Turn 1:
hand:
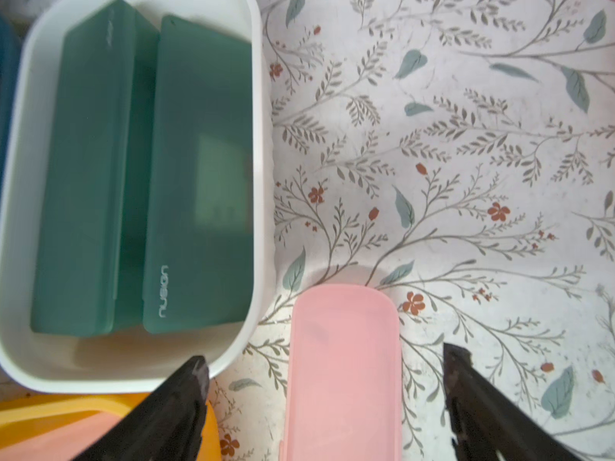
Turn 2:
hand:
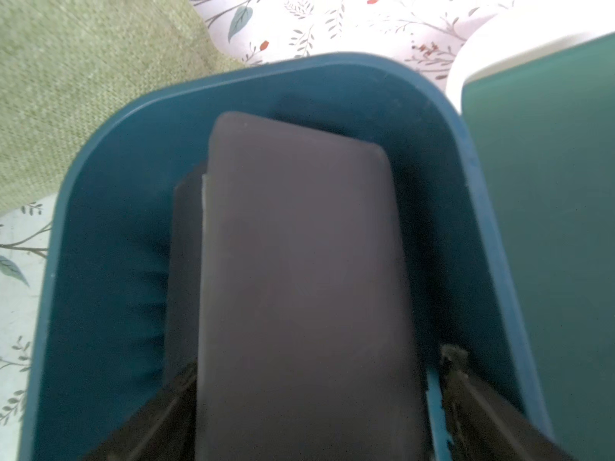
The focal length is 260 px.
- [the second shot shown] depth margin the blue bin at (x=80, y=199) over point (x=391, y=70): 1.1 in
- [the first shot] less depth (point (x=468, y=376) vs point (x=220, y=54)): point (x=468, y=376)
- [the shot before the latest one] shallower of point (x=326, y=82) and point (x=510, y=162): point (x=510, y=162)
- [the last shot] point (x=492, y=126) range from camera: 4.6 in
